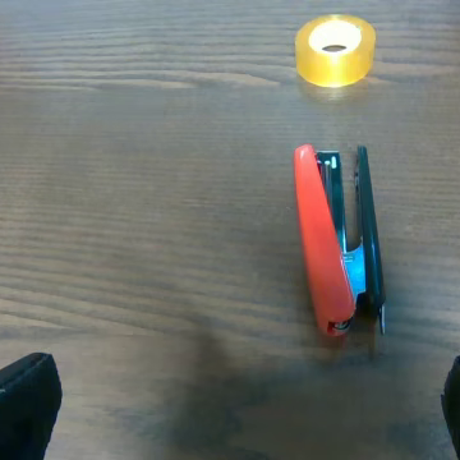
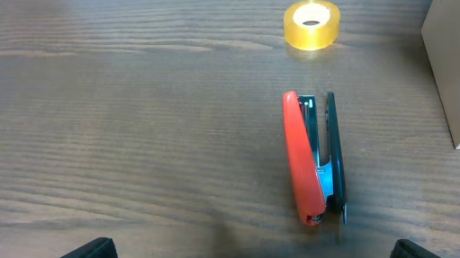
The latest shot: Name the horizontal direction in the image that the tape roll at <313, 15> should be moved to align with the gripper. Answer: left
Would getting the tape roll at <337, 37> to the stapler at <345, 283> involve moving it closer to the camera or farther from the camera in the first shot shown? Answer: closer
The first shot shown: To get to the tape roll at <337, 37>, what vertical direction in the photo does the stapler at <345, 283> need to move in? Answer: up
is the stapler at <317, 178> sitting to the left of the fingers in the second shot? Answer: no
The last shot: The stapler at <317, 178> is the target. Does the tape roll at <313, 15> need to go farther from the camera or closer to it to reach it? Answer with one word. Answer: closer
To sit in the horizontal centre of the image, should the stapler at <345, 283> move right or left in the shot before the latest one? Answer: left
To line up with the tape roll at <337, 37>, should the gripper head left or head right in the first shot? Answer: right
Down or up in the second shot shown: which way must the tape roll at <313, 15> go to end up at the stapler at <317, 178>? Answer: down
